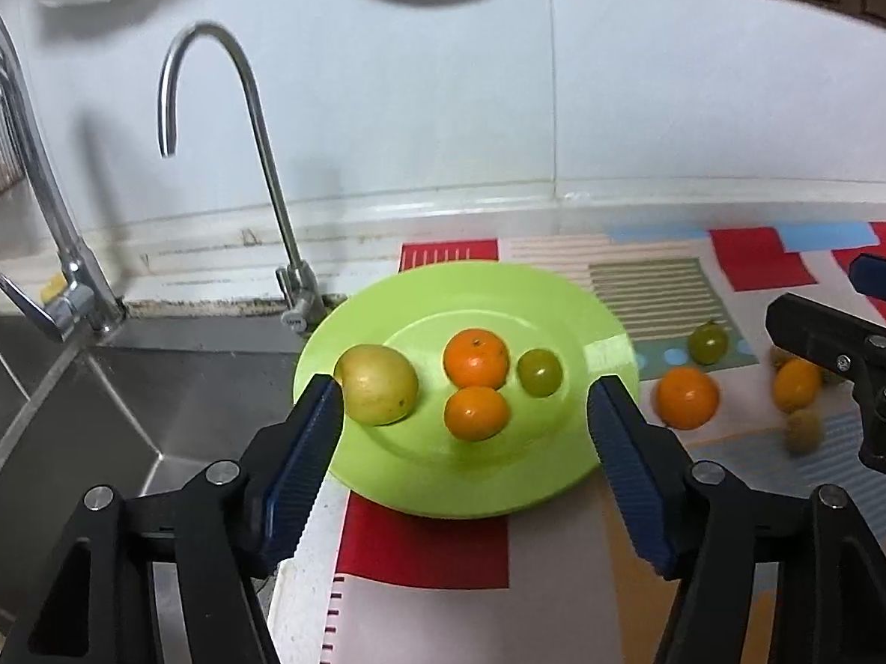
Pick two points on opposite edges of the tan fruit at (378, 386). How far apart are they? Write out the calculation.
Actual span ≈ 4.6 cm
Edges: (365, 345), (390, 422)
Apparent span = √((390 - 365)² + (422 - 345)²) = 81 px
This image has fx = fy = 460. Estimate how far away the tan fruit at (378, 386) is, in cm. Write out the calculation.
Distance from the camera = focal length × actual span / apparent span = 460 × 4.6 / 81 = 26.1 cm
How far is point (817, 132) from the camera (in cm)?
36.2
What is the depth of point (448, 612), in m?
0.167
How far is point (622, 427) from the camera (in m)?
0.092
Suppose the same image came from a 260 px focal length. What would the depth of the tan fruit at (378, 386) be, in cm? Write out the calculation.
Distance from the camera = focal length × actual span / apparent span = 260 × 4.6 / 81 = 14.8 cm
